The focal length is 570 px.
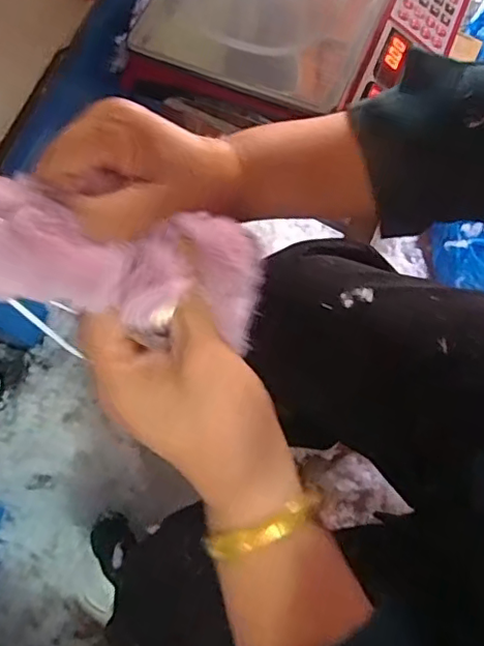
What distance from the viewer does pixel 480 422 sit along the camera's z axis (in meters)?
0.421

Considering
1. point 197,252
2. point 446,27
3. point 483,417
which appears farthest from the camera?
point 446,27

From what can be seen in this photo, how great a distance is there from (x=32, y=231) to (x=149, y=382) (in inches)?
3.40

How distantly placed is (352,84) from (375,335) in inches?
11.34

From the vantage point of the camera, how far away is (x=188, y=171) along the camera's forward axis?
0.273 metres

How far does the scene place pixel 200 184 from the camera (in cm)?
27.8

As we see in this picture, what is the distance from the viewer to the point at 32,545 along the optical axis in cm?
81.8

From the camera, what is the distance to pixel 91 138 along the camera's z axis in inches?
10.20

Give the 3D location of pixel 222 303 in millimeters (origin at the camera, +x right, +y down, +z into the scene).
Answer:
(-9, -11, 282)

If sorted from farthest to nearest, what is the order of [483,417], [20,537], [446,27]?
[20,537]
[446,27]
[483,417]

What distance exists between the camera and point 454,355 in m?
0.436

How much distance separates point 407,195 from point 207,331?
5.60 inches

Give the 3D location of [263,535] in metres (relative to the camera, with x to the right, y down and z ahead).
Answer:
(0.010, 0.093, 0.278)

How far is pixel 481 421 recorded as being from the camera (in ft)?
1.380

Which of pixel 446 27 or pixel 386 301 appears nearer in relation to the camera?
pixel 386 301

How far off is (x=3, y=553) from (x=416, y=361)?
24.07 inches

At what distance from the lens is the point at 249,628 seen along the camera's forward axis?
0.931ft

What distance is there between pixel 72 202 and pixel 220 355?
99 mm

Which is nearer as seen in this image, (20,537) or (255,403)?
(255,403)

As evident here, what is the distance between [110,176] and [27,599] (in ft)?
2.391

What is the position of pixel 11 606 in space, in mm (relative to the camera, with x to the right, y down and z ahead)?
(-297, 356, 819)

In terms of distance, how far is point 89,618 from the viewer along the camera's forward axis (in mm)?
877
